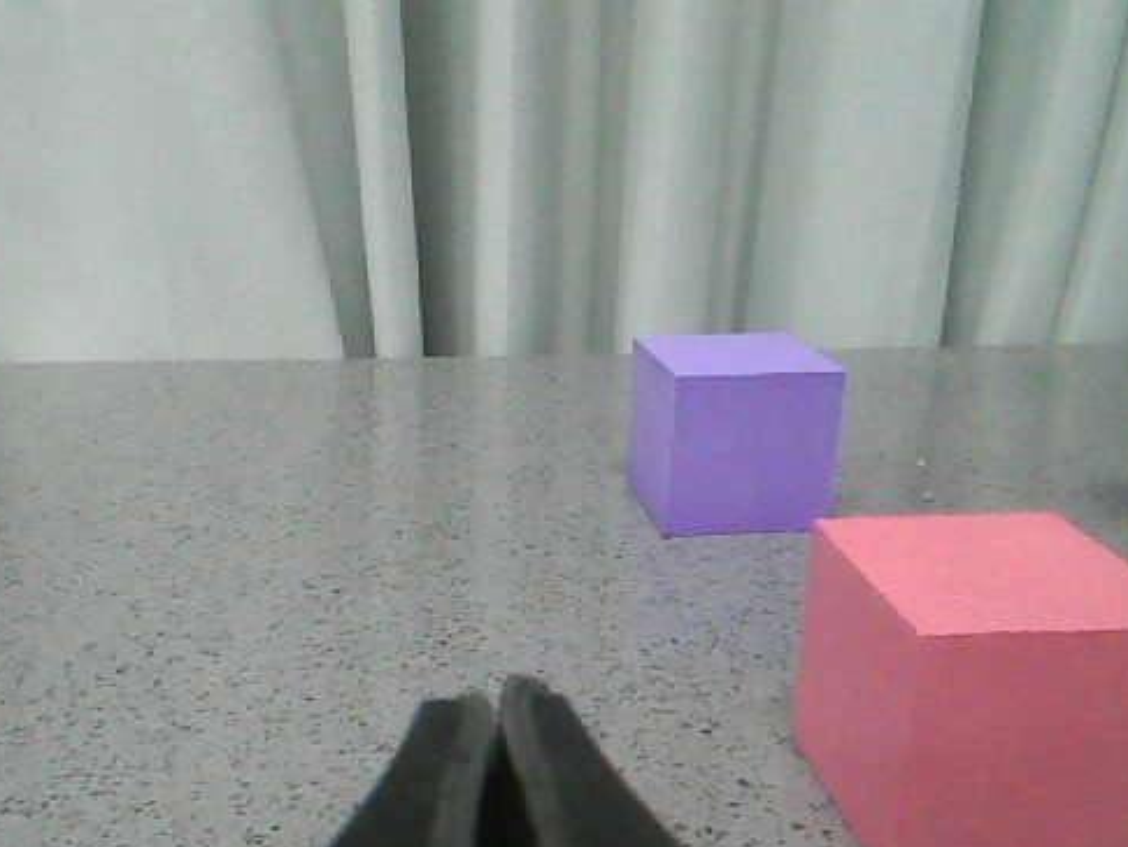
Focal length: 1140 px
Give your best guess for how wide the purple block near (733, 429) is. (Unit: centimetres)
8.0 centimetres, roughly.
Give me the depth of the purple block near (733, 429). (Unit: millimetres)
Maybe 396 millimetres.
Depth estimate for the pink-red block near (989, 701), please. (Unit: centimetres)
Estimated at 22.3 centimetres.
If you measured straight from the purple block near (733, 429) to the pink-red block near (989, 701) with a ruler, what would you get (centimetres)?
Just about 18.5 centimetres.
